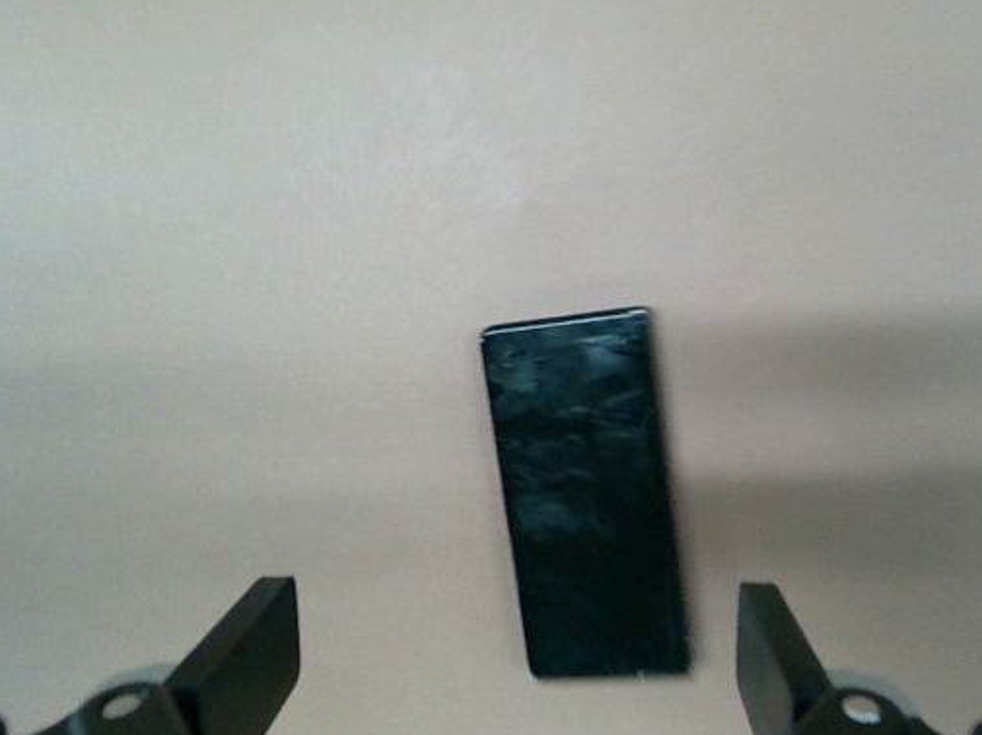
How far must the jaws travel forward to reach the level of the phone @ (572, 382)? 15.2 cm
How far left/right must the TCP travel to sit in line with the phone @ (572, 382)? right 1.1 cm
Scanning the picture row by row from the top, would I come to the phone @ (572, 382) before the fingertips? yes
